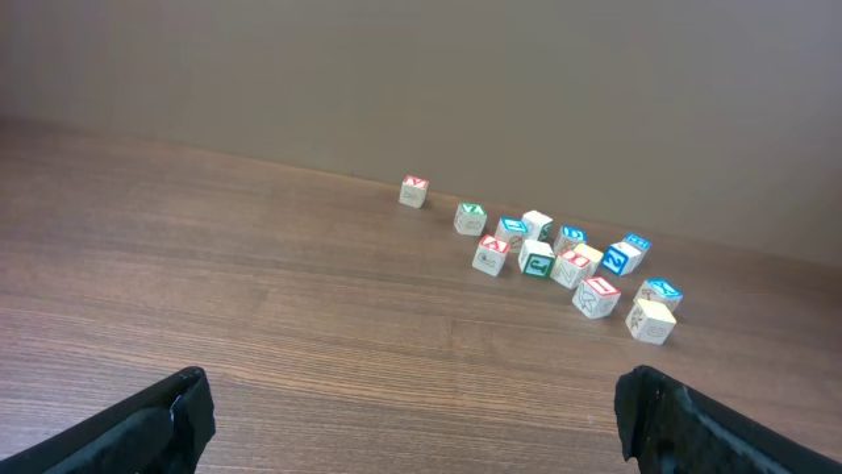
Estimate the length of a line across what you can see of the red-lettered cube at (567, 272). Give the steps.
Real size ≈ 3.8 cm
Edges: (560, 284), (578, 254)
Size in pixels = √((578 − 560)² + (284 − 254)²) = 35 px
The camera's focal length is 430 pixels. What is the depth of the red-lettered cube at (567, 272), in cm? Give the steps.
Depth = focal length × real size / size in pixels = 430 × 3.8 / 35 = 46.7 cm
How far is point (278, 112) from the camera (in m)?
0.575
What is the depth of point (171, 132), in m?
0.587
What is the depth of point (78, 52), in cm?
53.5
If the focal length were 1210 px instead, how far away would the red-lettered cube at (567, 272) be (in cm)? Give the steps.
Depth = focal length × real size / size in pixels = 1210 × 3.8 / 35 = 131.4 cm
